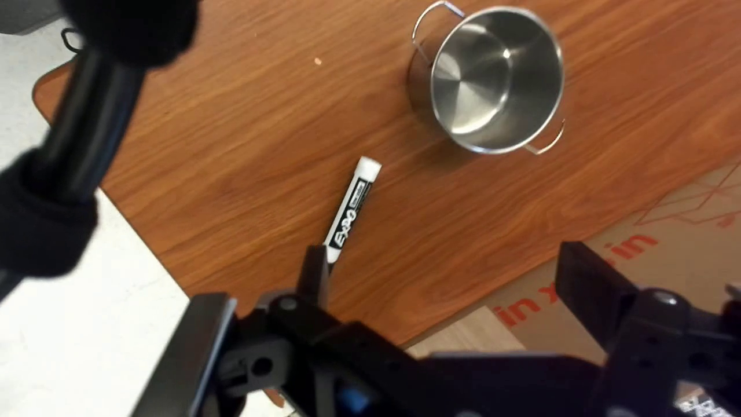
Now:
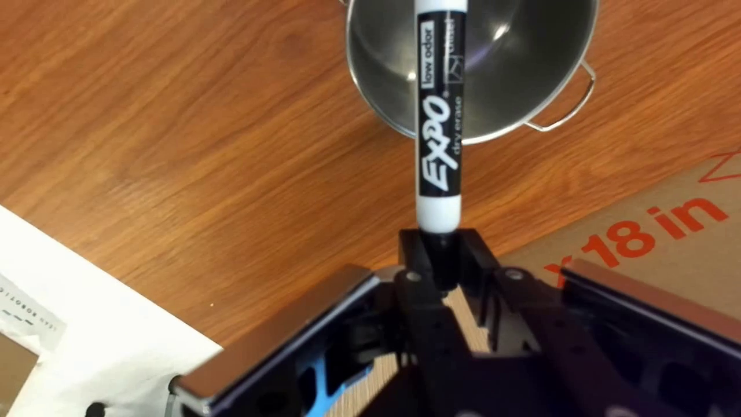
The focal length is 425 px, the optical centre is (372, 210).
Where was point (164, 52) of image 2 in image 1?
[286, 97]
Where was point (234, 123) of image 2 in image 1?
[319, 152]
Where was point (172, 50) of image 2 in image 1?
[292, 96]
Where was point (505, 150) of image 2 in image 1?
[502, 191]
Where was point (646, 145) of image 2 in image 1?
[595, 196]
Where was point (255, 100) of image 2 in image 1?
[337, 137]
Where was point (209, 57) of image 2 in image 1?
[315, 103]
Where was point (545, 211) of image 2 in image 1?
[531, 245]
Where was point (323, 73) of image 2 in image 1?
[387, 122]
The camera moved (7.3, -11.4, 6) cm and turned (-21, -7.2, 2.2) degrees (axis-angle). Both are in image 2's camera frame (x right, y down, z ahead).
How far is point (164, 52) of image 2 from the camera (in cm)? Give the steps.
Same point in image 1: (286, 97)
Lens distortion: small
With the camera's turn undone = (286, 97) rotated by (21, 7.2, -2.2) degrees = (322, -90)
Parallax in x = 322 - 164 = 158 px
Pixels from centre = 322 - 372 = -50 px
Depth = (focal length × move right - pixels from centre × move ahead) / parallax = (425 × 7.3 - (-50) × 6) / 158 = (3102.5 - (-300)) / 158 = 3402.5 / 158 = 21.5 cm
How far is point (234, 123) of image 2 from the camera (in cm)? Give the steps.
Same point in image 1: (319, 152)
Lens distortion: small
With the camera's turn undone = (319, 152) rotated by (21, 7.2, -2.2) degrees = (364, -21)
Parallax in y = -21 - 123 = -144 px
Pixels from centre = -21 - 210 = -231 px
Depth = (focal length × move down - pixels from centre × move ahead) / parallax = (425 × (-11.4) - (-231) × 6) / (-144) = (-4845 - (-1386)) / (-144) = -3459 / (-144) = 24.0 cm
